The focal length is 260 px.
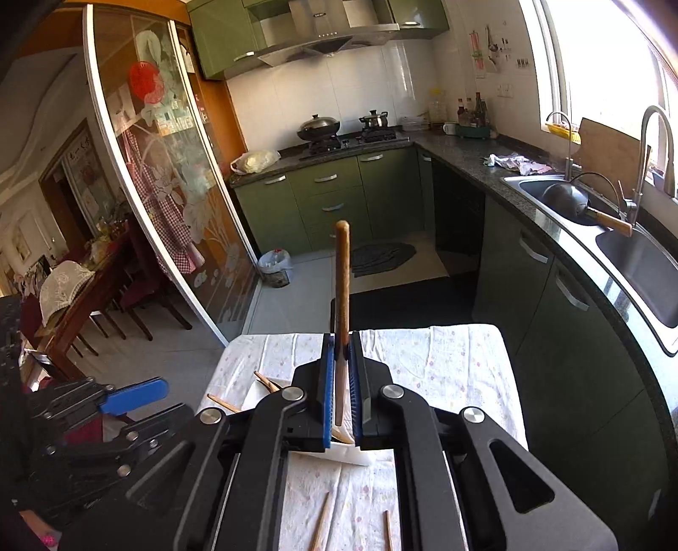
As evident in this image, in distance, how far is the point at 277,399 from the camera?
0.08 m

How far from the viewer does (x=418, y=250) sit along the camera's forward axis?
1.87m

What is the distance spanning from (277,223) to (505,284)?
1.54 meters

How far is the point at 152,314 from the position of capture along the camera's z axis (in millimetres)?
2048

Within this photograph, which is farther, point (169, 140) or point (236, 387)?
point (169, 140)

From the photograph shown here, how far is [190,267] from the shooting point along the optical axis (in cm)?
114.9

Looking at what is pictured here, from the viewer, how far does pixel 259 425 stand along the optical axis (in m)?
0.07

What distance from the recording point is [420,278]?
163.1cm

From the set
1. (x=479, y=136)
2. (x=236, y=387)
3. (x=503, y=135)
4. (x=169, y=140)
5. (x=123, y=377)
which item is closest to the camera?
(x=236, y=387)

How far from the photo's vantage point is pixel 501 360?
38.2cm

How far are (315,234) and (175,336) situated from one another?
4.482 ft

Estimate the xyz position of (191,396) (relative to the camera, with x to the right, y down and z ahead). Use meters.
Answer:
(-0.876, 0.701, 1.290)

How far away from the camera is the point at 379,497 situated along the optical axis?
0.878ft

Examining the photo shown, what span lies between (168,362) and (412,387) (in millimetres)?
1813

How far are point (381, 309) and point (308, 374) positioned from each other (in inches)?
56.89

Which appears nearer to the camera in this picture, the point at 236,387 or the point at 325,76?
the point at 236,387

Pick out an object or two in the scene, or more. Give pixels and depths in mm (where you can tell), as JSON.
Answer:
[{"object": "dark brown chopstick", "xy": [342, 292]}, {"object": "basket", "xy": [351, 457], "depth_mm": 271}]

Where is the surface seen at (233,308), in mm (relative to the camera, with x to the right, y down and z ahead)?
(-634, 176, 1508)
